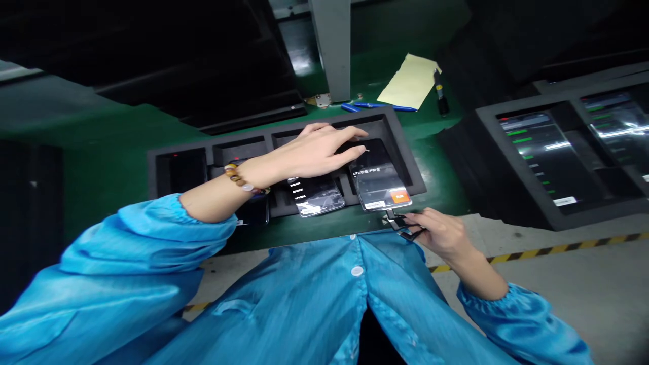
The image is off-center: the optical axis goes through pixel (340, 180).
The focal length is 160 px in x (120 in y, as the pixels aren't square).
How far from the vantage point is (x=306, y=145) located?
0.669 ft

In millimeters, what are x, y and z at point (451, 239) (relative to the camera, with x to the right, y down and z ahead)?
(145, 102, 206)

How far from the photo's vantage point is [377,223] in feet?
0.932

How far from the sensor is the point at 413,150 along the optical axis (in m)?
0.320

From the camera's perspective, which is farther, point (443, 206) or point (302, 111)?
point (302, 111)

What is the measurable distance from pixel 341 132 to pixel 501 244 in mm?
1456

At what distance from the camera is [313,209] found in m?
0.253

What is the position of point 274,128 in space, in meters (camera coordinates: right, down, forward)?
(-0.130, -0.137, 0.307)

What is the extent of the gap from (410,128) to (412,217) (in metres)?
0.240

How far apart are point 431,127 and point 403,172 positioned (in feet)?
0.529

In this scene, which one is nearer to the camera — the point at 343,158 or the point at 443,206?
the point at 343,158

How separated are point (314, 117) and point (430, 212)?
0.320 metres

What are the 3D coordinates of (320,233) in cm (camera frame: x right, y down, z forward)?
(-3.7, 12.8, 29.0)

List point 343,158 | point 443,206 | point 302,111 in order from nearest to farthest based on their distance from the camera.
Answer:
point 343,158 → point 443,206 → point 302,111

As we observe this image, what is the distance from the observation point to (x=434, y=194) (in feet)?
0.966

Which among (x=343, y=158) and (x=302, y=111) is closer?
(x=343, y=158)

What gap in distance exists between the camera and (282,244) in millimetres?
294

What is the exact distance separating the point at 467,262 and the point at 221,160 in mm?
491

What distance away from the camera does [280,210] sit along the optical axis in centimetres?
26.9

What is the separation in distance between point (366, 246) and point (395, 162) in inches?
9.02

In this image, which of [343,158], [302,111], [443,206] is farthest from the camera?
[302,111]

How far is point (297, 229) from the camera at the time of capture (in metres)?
0.297

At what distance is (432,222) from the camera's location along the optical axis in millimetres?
199
